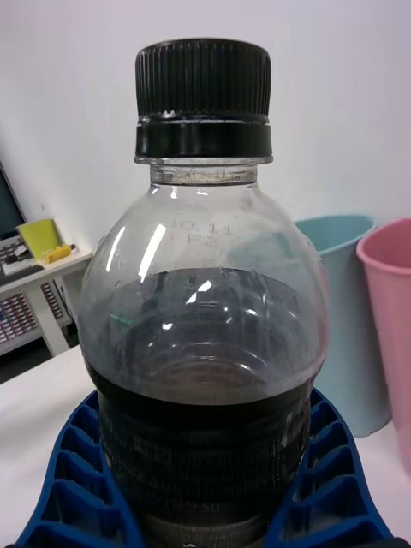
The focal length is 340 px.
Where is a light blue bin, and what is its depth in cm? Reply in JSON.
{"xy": [353, 373], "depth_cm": 34.1}
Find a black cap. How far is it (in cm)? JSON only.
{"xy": [192, 98], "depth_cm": 7.4}
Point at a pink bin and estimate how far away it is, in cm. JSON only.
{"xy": [393, 275], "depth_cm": 22.7}
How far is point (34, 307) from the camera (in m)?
1.596
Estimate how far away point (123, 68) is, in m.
0.726
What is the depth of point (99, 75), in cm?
82.4
